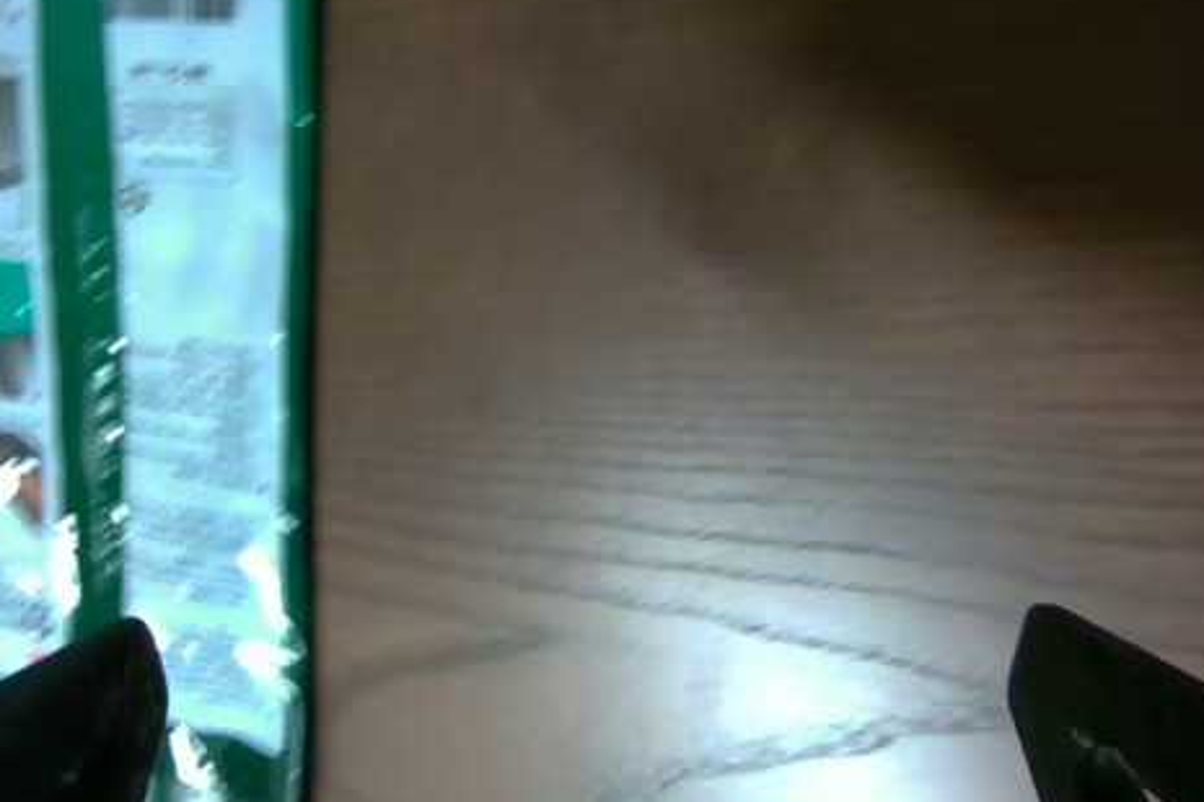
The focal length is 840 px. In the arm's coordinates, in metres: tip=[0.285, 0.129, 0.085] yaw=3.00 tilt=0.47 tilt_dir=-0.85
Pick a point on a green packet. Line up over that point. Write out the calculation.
Green packet: at (104, 37)
Spot straight below the gripper: (733, 488)
Offset right in the image ≈ -0.157 m
Offset up in the image ≈ 0.106 m
Image right, in the arm's axes = (cos(yaw), sin(yaw)) = (cos(3.00), sin(3.00)) = (-0.990, 0.141)
Image up, in the arm's axes = (-sin(yaw), cos(yaw)) = (-0.141, -0.990)
Move = offset right · image right + offset up · image up = -0.157 · (-0.990, 0.141) + 0.106 · (-0.141, -0.990) = (0.140, -0.127) m
Target = tip + move = (0.285, 0.129) + (0.140, -0.127) = (0.425, 0.002) m
Length of the move = √(0.140² + (-0.127)²) = 0.189 m
Lined up to begin with (within 0.02 m)? 0.189 ≥ 0.02, so no
